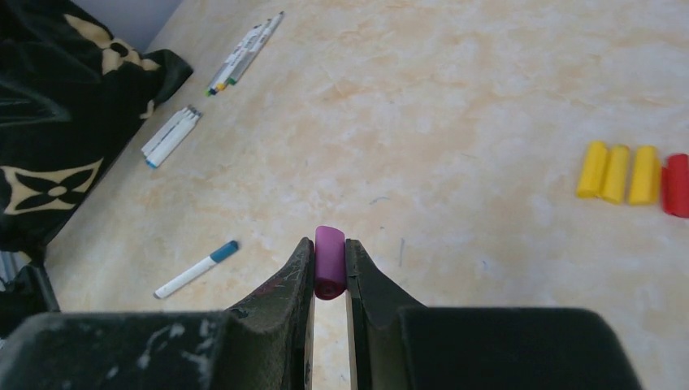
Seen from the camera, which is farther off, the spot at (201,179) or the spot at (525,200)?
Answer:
spot at (201,179)
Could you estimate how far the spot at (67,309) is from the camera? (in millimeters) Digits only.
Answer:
498
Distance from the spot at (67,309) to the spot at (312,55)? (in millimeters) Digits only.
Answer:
497
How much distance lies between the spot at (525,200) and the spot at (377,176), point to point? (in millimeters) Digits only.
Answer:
129
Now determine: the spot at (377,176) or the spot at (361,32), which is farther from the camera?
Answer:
spot at (361,32)
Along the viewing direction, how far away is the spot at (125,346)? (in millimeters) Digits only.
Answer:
32
